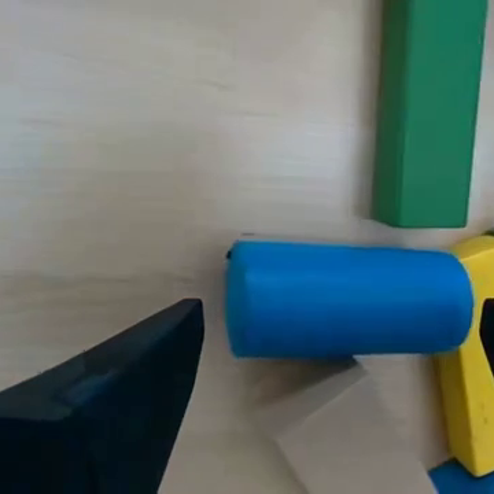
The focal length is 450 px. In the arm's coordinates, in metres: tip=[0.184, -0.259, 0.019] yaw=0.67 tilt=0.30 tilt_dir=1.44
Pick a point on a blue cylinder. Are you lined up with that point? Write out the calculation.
Blue cylinder: pixel (349, 301)
Where the gripper would land: (345, 319)
Gap right in the image ~ 0.001 m
Gap up in the image ~ 0.004 m
Image right, in the arm's axes = (cos(yaw), sin(yaw)) = (cos(0.67), sin(0.67)) = (0.784, 0.621)
Image up, in the arm's axes = (-sin(yaw), cos(yaw)) = (-0.621, 0.784)
Move = gap right * image right + gap up * image up = 0.001 * (0.784, 0.621) + 0.004 * (-0.621, 0.784) = (-0.002, 0.004) m
New position = tip + move = (0.184, -0.259) + (-0.002, 0.004) = (0.182, -0.255) m
Length of the move = sqrt((-0.002)**2 + 0.004**2) = 0.004 m
Lined up (within 0.02 m)? 0.004 < 0.02, so yes
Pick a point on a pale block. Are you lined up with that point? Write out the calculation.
Pale block: pixel (325, 424)
Where the gripper would land: (345, 319)
Gap right in the image ~ -0.004 m
Gap up in the image ~ -0.029 m
Image right, in the arm's axes = (cos(yaw), sin(yaw)) = (cos(0.67), sin(0.67)) = (0.784, 0.621)
Image up, in the arm's axes = (-sin(yaw), cos(yaw)) = (-0.621, 0.784)
Move = gap right * image right + gap up * image up = -0.004 * (0.784, 0.621) + (-0.029) * (-0.621, 0.784) = (0.015, -0.025) m
New position = tip + move = (0.184, -0.259) + (0.015, -0.025) = (0.199, -0.284) m
Length of the move = sqrt(0.015**2 + (-0.025)**2) = 0.029 m
Lined up (within 0.02 m)? 0.029 >= 0.02, so no
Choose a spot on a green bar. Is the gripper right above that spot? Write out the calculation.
Green bar: pixel (427, 110)
Where the gripper would land: (345, 319)
Gap right in the image ~ 0.027 m
Gap up in the image ~ 0.052 m
Image right, in the arm's axes = (cos(yaw), sin(yaw)) = (cos(0.67), sin(0.67)) = (0.784, 0.621)
Image up, in the arm's axes = (-sin(yaw), cos(yaw)) = (-0.621, 0.784)
Move = gap right * image right + gap up * image up = 0.027 * (0.784, 0.621) + 0.052 * (-0.621, 0.784) = (-0.011, 0.058) m
New position = tip + move = (0.184, -0.259) + (-0.011, 0.058) = (0.173, -0.201) m
Length of the move = sqrt((-0.011)**2 + 0.058**2) = 0.059 m
Lined up (within 0.02 m)? 0.059 >= 0.02, so no
